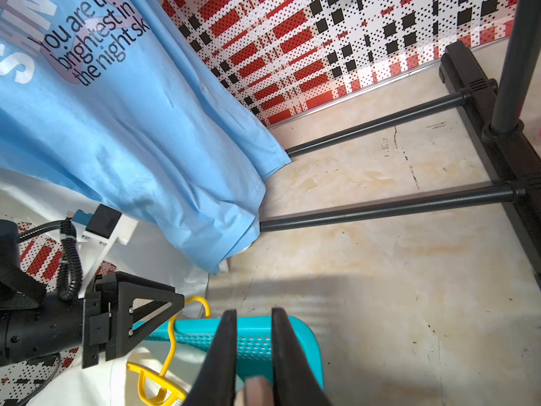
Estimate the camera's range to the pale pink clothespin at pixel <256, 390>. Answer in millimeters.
The camera is 60 mm from the pale pink clothespin at pixel <256, 390>.
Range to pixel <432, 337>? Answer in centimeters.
About 26.0 cm from the camera.
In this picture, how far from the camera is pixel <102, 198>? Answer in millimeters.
I'd estimate 327 mm.
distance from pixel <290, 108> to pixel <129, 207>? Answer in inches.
My estimate is 18.2 in.
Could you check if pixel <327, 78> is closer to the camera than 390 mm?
nope
